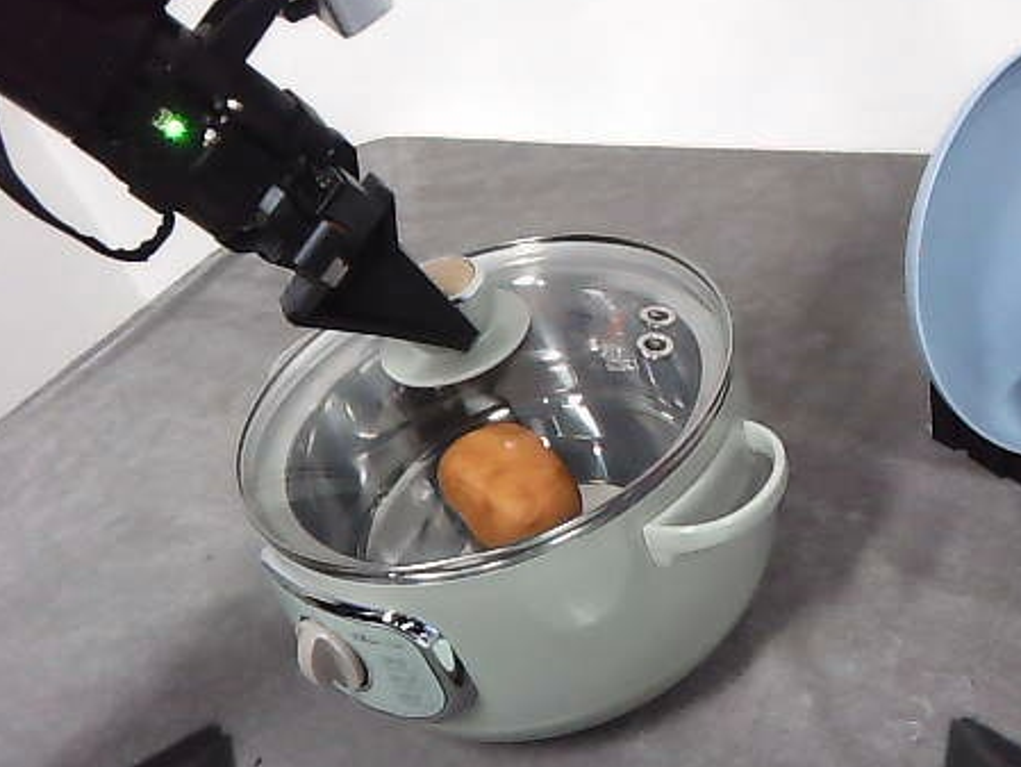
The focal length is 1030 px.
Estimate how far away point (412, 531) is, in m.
0.554
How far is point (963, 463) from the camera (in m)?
0.556
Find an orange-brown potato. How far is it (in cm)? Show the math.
Pixel: (503, 479)
Endpoints: (452, 509), (558, 456)
Span in pixels = √((558 - 452)² + (509 - 456)²) = 119 px
Real span ≈ 6.0 cm
Distance from the camera = focal length · real span / span in pixels = 1030 · 6.0 / 119 = 51.9 cm
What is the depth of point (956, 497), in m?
0.539
